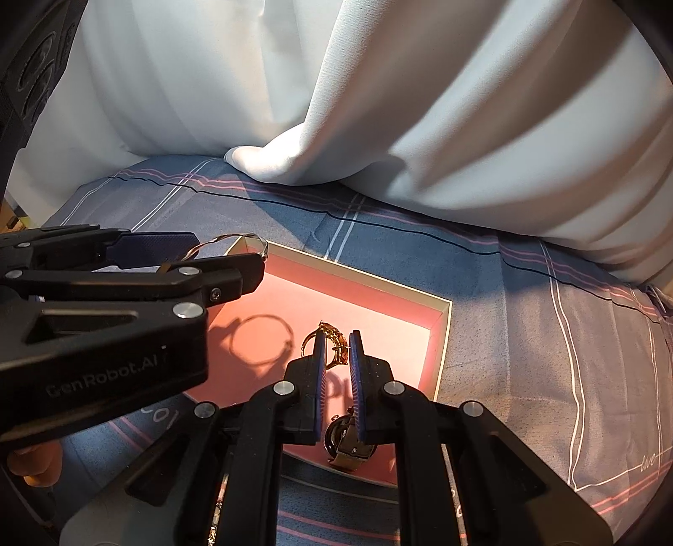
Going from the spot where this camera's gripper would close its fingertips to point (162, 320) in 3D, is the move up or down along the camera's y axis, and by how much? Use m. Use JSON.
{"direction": "up", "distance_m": 0.027}

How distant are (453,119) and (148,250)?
0.227 m

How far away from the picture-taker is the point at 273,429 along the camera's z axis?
61 millimetres

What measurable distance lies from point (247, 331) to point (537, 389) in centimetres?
28.5

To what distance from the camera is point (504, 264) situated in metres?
0.281

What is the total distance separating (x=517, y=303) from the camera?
24.8cm

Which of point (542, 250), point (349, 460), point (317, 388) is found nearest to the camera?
point (317, 388)

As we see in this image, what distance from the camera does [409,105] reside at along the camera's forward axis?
0.167 m

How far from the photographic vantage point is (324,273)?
231 millimetres

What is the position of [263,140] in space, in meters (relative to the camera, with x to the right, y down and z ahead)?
(-0.117, -0.213, 0.369)

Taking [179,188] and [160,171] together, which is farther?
[160,171]

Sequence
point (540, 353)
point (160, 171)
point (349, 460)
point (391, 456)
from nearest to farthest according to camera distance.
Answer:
point (349, 460)
point (391, 456)
point (540, 353)
point (160, 171)

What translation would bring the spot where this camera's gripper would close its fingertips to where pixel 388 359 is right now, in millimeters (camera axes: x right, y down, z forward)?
(45, 40, 86)

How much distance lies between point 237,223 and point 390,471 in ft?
1.044

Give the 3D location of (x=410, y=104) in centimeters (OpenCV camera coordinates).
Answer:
(5.8, -13.1, 16.6)

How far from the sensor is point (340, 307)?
0.811ft

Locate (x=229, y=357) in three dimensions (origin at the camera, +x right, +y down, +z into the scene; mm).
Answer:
(-93, 75, 207)

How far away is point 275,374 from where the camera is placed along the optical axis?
0.201 metres

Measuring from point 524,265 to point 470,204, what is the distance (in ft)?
0.462

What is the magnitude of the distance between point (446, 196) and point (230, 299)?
0.234 metres

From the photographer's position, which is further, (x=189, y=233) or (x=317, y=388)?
(x=189, y=233)

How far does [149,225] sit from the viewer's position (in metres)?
0.318

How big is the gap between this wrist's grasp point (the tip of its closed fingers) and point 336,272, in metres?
0.103

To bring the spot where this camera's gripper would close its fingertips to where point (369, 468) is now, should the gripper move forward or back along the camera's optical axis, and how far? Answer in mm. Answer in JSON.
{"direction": "forward", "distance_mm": 22}

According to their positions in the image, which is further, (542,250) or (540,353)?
(542,250)

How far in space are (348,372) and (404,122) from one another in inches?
8.50

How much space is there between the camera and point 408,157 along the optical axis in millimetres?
211
